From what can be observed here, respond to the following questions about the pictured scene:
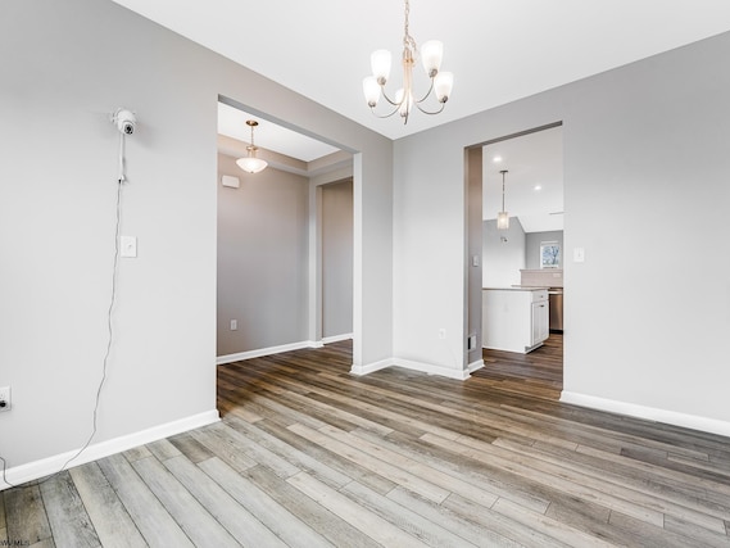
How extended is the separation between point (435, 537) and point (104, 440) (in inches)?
72.8

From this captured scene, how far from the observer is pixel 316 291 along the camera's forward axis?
204 inches

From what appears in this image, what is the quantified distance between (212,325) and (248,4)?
2.03 meters

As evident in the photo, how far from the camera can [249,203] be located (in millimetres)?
4464

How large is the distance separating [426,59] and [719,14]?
77.1 inches

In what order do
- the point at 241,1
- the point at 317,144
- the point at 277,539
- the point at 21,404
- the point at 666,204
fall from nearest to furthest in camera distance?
1. the point at 277,539
2. the point at 21,404
3. the point at 241,1
4. the point at 666,204
5. the point at 317,144

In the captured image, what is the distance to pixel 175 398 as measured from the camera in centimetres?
228

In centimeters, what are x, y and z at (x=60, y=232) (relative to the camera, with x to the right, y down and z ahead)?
(-160, -22, 182)

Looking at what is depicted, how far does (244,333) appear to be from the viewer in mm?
4404

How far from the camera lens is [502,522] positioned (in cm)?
146

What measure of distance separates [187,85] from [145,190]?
79 cm

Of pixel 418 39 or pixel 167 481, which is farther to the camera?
pixel 418 39

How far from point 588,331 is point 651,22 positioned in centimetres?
211

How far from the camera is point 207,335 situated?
96.3 inches

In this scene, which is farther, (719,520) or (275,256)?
(275,256)

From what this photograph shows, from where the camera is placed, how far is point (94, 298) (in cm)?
193

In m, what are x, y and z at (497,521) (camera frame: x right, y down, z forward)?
(0.54, 1.02, 1.47)

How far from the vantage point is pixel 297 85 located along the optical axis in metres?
2.94

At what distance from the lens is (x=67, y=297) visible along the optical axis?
6.04 feet

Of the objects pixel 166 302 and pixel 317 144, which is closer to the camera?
pixel 166 302

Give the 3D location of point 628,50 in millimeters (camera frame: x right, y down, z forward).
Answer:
(1834, -1561, 2526)

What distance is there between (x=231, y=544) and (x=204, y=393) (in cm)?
126

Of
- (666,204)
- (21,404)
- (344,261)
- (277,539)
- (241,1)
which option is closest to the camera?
(277,539)
